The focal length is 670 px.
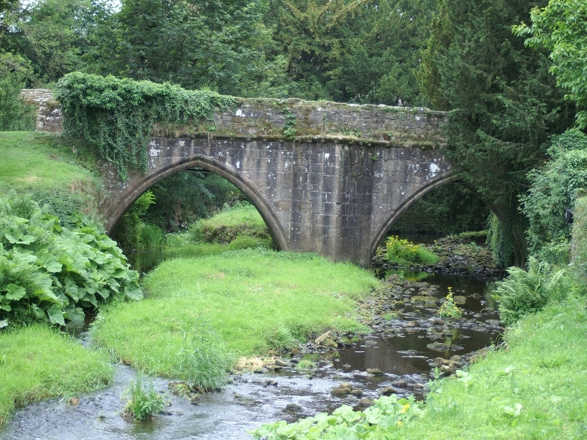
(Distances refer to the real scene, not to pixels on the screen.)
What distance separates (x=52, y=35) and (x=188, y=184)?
938cm

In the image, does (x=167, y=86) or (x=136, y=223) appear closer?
(x=167, y=86)

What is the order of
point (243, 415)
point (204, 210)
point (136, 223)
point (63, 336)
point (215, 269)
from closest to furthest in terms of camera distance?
1. point (243, 415)
2. point (63, 336)
3. point (215, 269)
4. point (136, 223)
5. point (204, 210)

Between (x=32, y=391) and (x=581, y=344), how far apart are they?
6368mm

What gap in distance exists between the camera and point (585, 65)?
10335 mm

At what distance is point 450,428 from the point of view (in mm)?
5428

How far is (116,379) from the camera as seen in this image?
28.2 ft

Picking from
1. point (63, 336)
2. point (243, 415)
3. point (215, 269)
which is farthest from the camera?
point (215, 269)

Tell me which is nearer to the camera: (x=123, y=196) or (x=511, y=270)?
(x=511, y=270)

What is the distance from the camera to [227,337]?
1018 centimetres

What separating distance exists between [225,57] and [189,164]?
707 cm

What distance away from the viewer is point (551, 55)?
431 inches

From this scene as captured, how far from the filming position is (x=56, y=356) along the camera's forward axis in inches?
340

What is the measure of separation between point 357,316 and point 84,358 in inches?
219

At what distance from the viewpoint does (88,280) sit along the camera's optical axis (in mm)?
11484

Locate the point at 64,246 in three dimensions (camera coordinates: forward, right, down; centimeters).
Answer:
(1130, -382, 44)

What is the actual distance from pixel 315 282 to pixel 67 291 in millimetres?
5457

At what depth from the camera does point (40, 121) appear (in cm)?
1778

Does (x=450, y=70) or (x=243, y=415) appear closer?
(x=243, y=415)

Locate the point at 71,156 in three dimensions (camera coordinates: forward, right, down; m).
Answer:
(16.78, -5.52, -1.58)

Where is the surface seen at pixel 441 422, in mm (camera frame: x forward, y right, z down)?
(5631, 1249, 1702)

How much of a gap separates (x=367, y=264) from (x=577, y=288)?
770cm

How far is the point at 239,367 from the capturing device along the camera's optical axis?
368 inches
